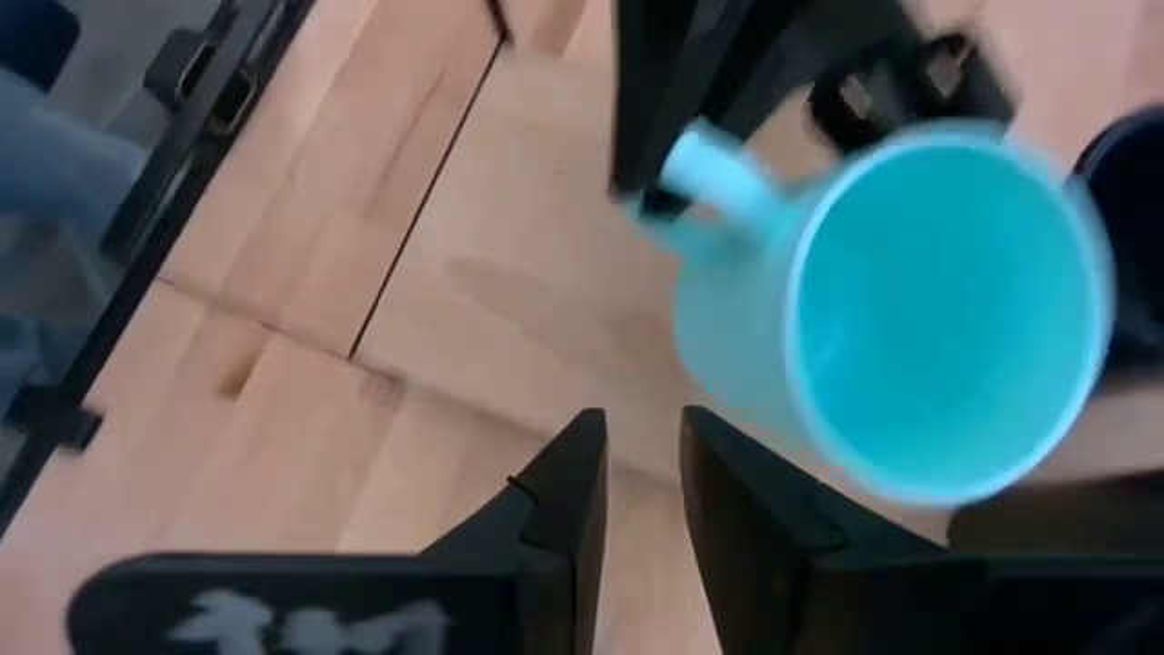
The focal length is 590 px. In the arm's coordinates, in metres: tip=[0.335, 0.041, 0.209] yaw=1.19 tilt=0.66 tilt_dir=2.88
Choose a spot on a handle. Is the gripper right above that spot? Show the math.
Handle: pixel (713, 171)
Where the gripper would land: (641, 477)
Error right in the image ≈ 0.019 m
Error up in the image ≈ 0.061 m
Image right, in the arm's axes = (cos(yaw), sin(yaw)) = (cos(1.19), sin(1.19)) = (0.372, 0.928)
Image up, in the arm's axes = (-sin(yaw), cos(yaw)) = (-0.928, 0.372)
Move = error right × image right + error up × image up = 0.019 × (0.372, 0.928) + 0.061 × (-0.928, 0.372) = (-0.050, 0.040) m
New position = tip + move = (0.335, 0.041) + (-0.050, 0.040) = (0.285, 0.081) m
Distance to move = √((-0.050)² + 0.040²) = 0.064 m
Lined up (within 0.02 m)? 0.064 ≥ 0.02, so no
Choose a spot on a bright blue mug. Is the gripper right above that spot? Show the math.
Bright blue mug: pixel (895, 293)
Where the gripper would land: (641, 477)
Error right in the image ≈ 0.078 m
Error up in the image ≈ 0.047 m
Image right, in the arm's axes = (cos(yaw), sin(yaw)) = (cos(1.19), sin(1.19)) = (0.372, 0.928)
Image up, in the arm's axes = (-sin(yaw), cos(yaw)) = (-0.928, 0.372)
Move = error right × image right + error up × image up = 0.078 × (0.372, 0.928) + 0.047 × (-0.928, 0.372) = (-0.015, 0.090) m
New position = tip + move = (0.335, 0.041) + (-0.015, 0.090) = (0.320, 0.131) m
Distance to move = √((-0.015)² + 0.090²) = 0.091 m
Lined up (within 0.02 m)? 0.091 ≥ 0.02, so no
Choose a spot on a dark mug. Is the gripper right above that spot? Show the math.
Dark mug: pixel (1121, 161)
Where the gripper would land: (641, 477)
Error right in the image ≈ 0.184 m
Error up in the image ≈ 0.111 m
Image right, in the arm's axes = (cos(yaw), sin(yaw)) = (cos(1.19), sin(1.19)) = (0.372, 0.928)
Image up, in the arm's axes = (-sin(yaw), cos(yaw)) = (-0.928, 0.372)
Move = error right × image right + error up × image up = 0.184 × (0.372, 0.928) + 0.111 × (-0.928, 0.372) = (-0.035, 0.212) m
New position = tip + move = (0.335, 0.041) + (-0.035, 0.212) = (0.300, 0.253) m
Distance to move = √((-0.035)² + 0.212²) = 0.215 m
Lined up (within 0.02 m)? 0.215 ≥ 0.02, so no
